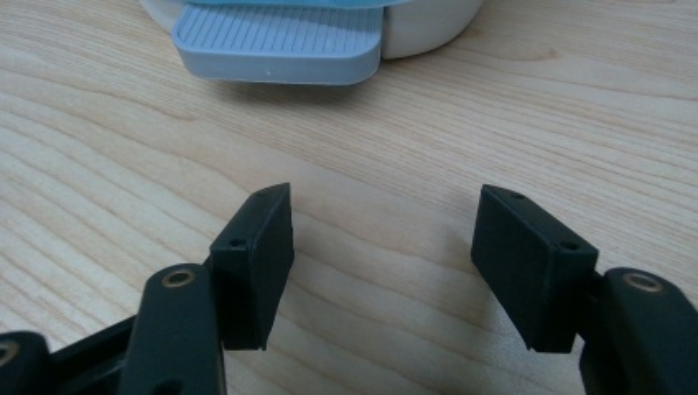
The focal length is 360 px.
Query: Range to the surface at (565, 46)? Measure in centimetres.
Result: 15.7 cm.
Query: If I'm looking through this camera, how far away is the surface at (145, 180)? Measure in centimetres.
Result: 12.4 cm.
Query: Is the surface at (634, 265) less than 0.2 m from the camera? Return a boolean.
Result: True
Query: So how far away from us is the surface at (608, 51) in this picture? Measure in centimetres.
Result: 15.5 cm.
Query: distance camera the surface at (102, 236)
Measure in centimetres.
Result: 11.4 cm.
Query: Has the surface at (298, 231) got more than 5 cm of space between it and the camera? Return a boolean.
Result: True
